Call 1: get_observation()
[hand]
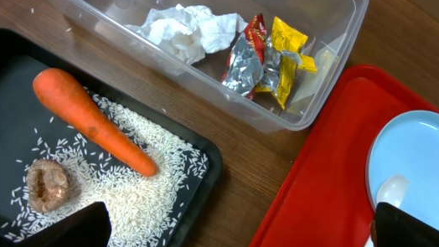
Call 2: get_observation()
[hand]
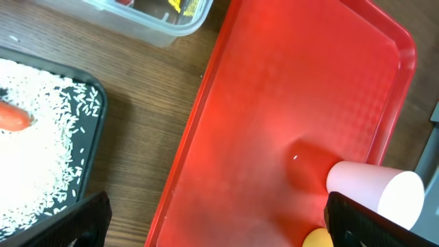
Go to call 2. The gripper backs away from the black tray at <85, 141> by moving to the right.
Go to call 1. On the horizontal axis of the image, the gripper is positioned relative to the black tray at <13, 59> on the right.
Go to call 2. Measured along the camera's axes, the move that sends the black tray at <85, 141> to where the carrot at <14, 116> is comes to 4 cm to the left, 2 cm up and 3 cm back.
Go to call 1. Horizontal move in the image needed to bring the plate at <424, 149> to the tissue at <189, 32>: left.
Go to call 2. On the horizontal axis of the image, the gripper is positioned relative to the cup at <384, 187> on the left.
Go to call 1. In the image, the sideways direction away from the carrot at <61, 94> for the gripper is right.
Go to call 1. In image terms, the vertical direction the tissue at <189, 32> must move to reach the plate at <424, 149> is down.
